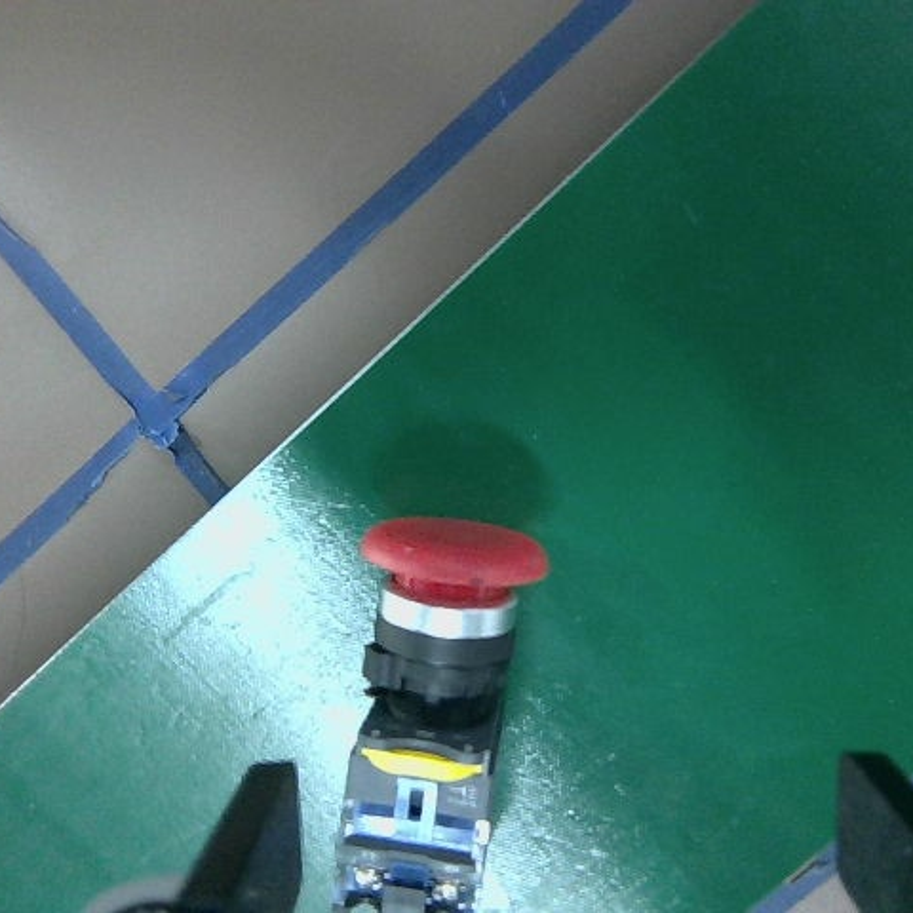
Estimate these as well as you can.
Lining up with the red-capped button seen at (444,562) — what's the left/right and up/down move for the gripper? I need it in mm.
left 23 and up 34
